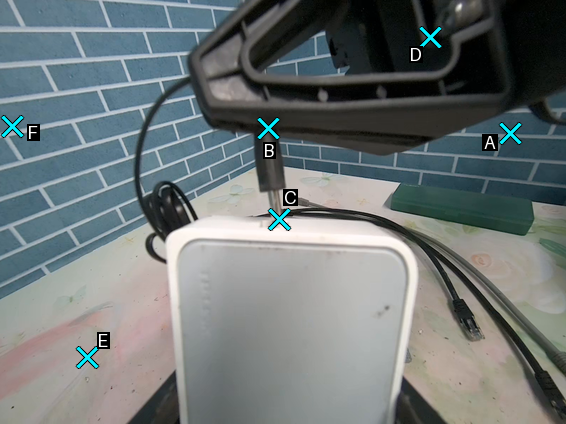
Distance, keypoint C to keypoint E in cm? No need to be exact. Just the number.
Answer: 35
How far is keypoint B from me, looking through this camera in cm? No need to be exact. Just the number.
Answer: 7
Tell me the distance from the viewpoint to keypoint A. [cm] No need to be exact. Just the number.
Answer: 47
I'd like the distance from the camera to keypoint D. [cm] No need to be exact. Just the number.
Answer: 7
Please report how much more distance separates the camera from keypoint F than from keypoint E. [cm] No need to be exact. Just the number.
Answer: 12
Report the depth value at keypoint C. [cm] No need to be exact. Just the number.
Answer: 7
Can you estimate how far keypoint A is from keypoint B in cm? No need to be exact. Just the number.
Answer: 60
